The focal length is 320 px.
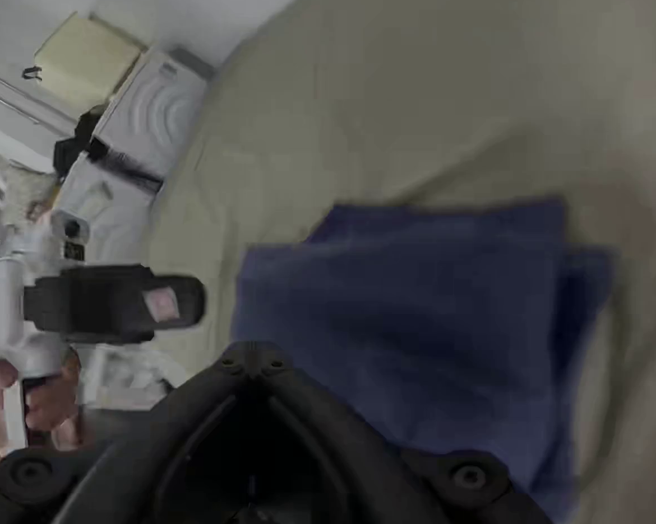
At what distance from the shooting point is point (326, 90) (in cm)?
34.8

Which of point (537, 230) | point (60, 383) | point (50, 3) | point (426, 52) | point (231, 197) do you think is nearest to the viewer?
point (537, 230)

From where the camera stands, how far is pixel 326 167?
0.30 metres

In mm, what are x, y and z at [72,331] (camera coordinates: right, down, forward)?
(-148, 49, 147)

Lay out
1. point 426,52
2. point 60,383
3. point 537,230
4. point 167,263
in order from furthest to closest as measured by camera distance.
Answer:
1. point 167,263
2. point 426,52
3. point 60,383
4. point 537,230

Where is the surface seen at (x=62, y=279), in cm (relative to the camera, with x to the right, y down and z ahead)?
(-15.4, 1.7, 14.4)

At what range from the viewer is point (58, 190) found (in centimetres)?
89.7

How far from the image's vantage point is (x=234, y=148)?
515 millimetres

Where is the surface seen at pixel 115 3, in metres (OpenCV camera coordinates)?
(-0.944, -1.199, 0.895)

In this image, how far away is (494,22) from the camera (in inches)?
7.56

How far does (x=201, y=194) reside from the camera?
56.5 cm

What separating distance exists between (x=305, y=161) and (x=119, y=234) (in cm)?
94.2

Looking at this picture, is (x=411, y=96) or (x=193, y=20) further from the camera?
(x=193, y=20)

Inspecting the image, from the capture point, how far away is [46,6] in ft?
2.71

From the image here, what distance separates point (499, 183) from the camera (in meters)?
0.17

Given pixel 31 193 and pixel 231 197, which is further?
pixel 31 193

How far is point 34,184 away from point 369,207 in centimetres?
130.2

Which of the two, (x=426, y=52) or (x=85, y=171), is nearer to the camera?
(x=426, y=52)

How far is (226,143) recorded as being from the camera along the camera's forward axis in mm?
565

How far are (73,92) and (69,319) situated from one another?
1567 mm

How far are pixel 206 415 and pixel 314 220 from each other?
22.5 cm

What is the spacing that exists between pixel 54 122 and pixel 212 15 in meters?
1.19

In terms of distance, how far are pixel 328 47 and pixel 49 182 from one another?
46.84 inches
